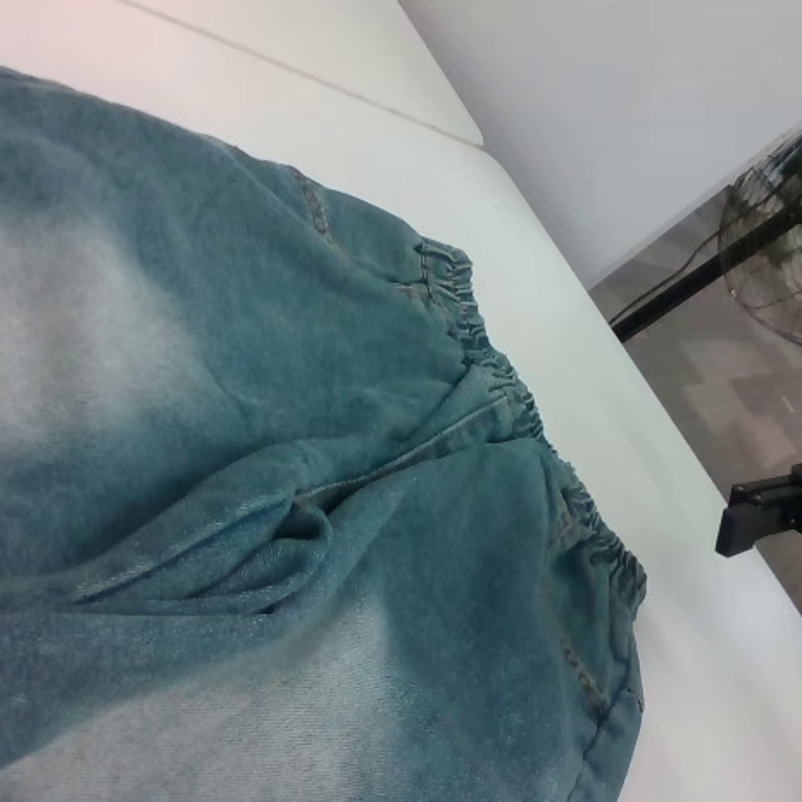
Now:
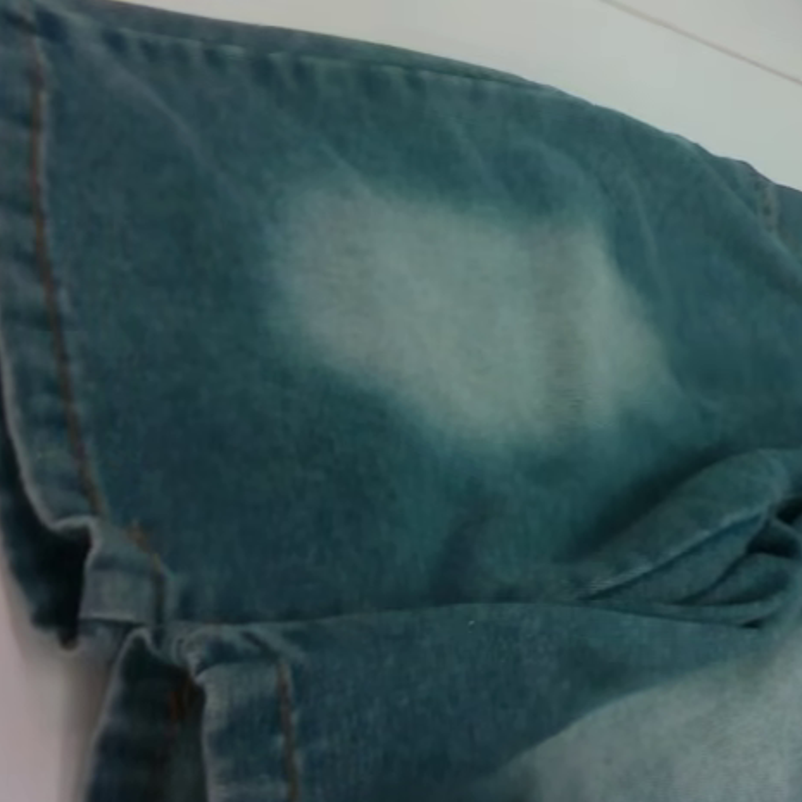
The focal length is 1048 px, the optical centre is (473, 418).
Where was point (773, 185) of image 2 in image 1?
[323, 189]
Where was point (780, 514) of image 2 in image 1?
[324, 502]
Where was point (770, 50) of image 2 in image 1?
[333, 69]
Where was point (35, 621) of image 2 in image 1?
out of view
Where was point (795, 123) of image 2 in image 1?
[361, 137]
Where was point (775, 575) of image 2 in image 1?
[294, 557]
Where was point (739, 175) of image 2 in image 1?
[282, 177]
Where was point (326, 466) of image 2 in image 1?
out of view
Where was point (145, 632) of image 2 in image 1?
out of view
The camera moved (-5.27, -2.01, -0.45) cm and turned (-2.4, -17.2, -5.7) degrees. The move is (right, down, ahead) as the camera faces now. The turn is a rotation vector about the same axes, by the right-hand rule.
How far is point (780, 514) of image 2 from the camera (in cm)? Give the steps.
Same point in image 1: (324, 502)
Lens distortion: small
Without the rotation = (324, 502) rotated by (2.4, 17.2, 5.7) degrees = (635, 458)
Shift in x = 635 - 780 = -145 px
Pixels from centre = 635 - 473 = 162 px
Depth = (focal length * move right - pixels from centre * move ahead) / shift = (1048 * (-5.27) - 162 * (-0.45)) / (-145) = (-5522.96 - (-72.9)) / (-145) = -5450.06 / (-145) = 37.6 cm
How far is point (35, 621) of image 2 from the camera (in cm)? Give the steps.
Same point in image 1: out of view, so can't triangulate
Depth by eye ~ 20.4 cm
